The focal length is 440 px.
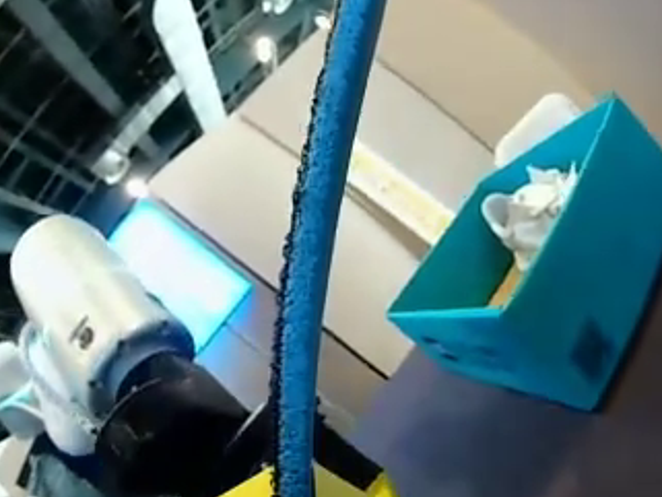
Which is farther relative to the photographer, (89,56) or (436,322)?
(89,56)

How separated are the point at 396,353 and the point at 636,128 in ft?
5.680

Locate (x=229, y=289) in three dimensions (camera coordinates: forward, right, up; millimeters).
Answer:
(1807, -429, -172)

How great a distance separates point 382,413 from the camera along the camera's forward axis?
769 millimetres

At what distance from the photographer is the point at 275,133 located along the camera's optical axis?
2.276 meters

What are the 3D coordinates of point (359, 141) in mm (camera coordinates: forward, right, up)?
(2324, 161, 587)

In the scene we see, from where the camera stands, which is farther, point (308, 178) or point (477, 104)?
point (477, 104)

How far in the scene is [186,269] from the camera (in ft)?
5.852

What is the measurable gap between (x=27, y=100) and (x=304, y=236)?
17.291 ft

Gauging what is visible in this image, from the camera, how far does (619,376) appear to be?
0.324 meters

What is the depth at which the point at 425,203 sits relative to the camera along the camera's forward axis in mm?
2276

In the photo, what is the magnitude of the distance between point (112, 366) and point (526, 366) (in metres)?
0.347

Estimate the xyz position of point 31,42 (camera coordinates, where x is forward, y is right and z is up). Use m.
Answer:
(3.334, -2.966, 2.274)

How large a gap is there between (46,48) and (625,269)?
15.914 feet

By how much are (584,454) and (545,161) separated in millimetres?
394

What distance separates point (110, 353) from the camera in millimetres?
244

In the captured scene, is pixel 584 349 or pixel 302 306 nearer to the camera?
pixel 302 306

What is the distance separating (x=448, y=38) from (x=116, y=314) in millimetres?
2108

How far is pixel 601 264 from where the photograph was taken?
13.42 inches

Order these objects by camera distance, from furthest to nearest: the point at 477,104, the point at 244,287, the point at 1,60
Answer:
the point at 1,60 > the point at 477,104 > the point at 244,287

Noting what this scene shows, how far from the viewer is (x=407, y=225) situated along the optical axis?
2.250 metres

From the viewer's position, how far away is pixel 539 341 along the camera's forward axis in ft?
1.056

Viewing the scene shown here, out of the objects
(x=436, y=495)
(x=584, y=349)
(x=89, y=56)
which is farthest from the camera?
(x=89, y=56)
